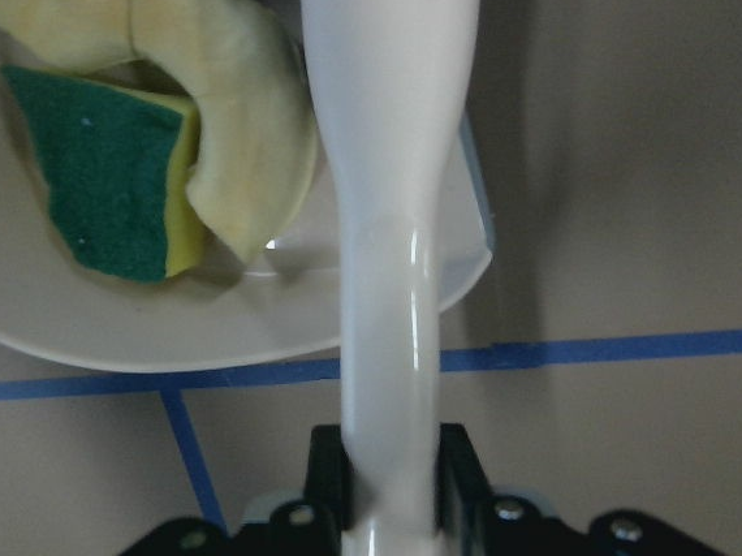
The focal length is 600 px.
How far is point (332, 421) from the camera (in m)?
0.256
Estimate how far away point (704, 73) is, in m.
0.181
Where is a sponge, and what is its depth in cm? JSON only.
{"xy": [107, 179], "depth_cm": 19.2}
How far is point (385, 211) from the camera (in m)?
0.140
